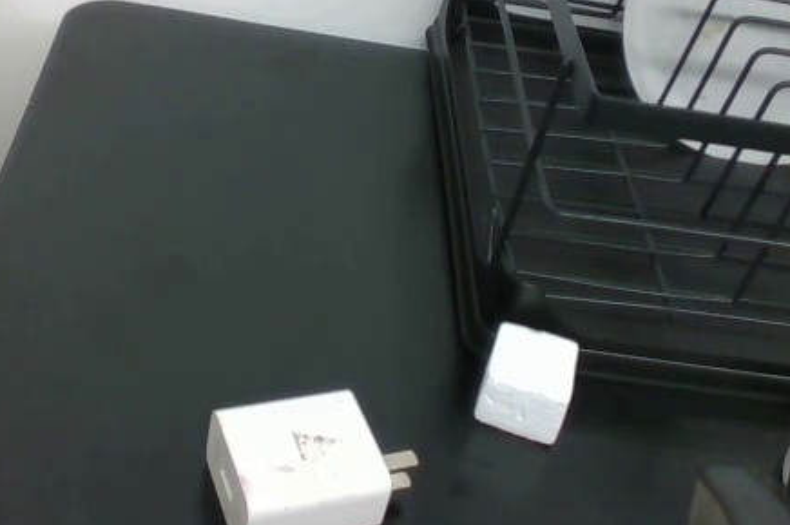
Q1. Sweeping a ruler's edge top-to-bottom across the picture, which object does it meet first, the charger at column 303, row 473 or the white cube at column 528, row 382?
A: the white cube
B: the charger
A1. A

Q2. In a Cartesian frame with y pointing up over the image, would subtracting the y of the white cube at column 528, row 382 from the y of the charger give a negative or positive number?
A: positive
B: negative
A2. B

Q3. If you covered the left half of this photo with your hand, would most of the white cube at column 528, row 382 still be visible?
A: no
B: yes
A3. B

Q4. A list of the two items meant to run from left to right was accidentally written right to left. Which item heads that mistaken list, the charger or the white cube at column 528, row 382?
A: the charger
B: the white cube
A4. B

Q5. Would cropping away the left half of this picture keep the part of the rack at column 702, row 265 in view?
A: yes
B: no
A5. A

